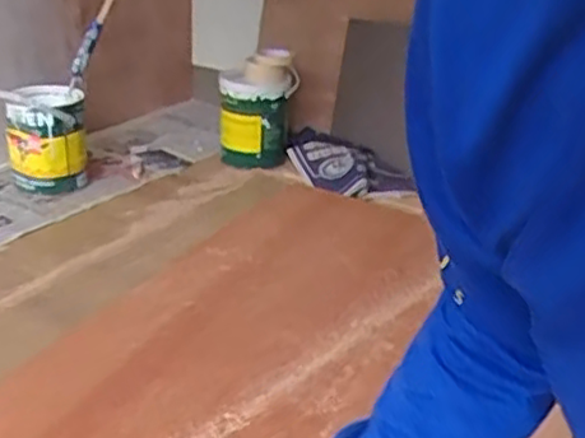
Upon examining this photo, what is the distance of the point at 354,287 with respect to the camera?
132.8 centimetres

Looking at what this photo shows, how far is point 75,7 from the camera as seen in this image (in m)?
2.398

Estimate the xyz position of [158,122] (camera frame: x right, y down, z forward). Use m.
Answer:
(-0.386, -0.278, 2.275)

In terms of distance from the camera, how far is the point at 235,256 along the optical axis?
139.9cm

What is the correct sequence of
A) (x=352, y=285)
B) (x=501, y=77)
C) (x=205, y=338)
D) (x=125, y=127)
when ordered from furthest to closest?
1. (x=125, y=127)
2. (x=352, y=285)
3. (x=205, y=338)
4. (x=501, y=77)

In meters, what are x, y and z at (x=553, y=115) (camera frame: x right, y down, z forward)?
(0.089, -0.036, 0.273)

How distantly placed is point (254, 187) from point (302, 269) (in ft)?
1.438

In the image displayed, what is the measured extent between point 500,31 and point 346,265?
111.4 cm

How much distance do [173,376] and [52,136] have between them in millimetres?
767

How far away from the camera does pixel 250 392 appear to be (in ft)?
3.448

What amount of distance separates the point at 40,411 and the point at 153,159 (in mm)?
1064

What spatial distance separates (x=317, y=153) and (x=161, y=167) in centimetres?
38.3

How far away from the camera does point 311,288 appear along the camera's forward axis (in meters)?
1.316

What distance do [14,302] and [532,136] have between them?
3.837 ft

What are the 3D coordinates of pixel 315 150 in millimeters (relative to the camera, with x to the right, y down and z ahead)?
(55, -163, 1892)

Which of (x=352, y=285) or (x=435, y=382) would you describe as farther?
(x=352, y=285)

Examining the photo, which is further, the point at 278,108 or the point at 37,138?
the point at 278,108

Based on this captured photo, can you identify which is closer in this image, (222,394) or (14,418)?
(14,418)

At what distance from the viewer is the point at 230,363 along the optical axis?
1.111 meters

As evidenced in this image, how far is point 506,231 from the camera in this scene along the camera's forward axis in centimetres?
32.0

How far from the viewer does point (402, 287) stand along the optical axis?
1.327 m

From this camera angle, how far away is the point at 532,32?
0.910ft

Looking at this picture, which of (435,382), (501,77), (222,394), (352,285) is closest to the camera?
(501,77)
